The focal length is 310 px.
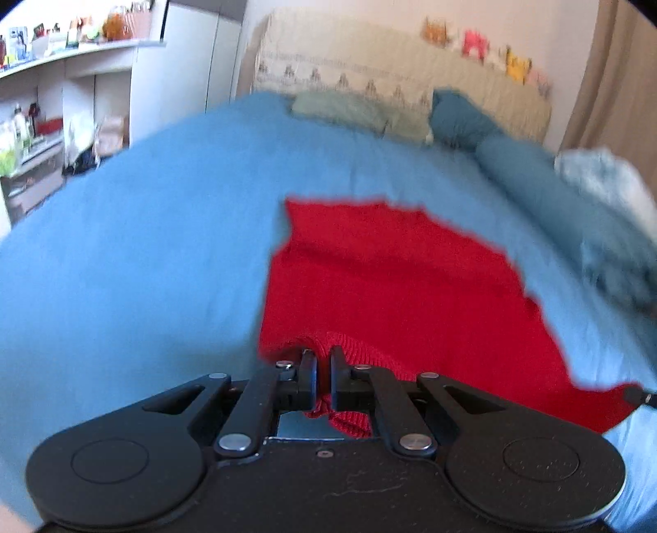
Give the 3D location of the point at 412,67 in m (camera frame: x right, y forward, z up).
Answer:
(0.473, 1.310, 1.191)

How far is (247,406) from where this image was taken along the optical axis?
7.6 centimetres

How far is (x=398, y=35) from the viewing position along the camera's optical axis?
122.6 cm

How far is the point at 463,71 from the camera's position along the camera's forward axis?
1.277 metres

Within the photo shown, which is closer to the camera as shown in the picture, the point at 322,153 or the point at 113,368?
the point at 113,368

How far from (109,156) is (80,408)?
991 millimetres

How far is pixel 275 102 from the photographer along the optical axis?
123.5 centimetres

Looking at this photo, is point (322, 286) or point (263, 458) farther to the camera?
point (322, 286)

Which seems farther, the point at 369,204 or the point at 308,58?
the point at 308,58

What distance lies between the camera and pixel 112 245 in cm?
33.6

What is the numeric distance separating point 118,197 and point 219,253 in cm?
25.0

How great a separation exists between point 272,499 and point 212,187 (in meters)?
0.547

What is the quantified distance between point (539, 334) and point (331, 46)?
1683 mm

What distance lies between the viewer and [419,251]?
47.7 cm

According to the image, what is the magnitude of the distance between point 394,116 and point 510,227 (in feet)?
2.614

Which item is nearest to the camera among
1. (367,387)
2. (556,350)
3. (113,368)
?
(367,387)

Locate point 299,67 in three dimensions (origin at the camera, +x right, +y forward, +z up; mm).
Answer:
(-145, 1367, 1196)

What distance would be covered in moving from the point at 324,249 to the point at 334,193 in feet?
0.699

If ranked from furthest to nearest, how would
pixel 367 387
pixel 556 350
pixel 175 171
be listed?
pixel 175 171
pixel 556 350
pixel 367 387

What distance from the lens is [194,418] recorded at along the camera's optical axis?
6.7 cm

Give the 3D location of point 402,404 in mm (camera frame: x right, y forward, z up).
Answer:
(21, 77, -32)

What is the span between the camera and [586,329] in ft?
1.453

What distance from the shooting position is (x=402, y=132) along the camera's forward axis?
1.182m
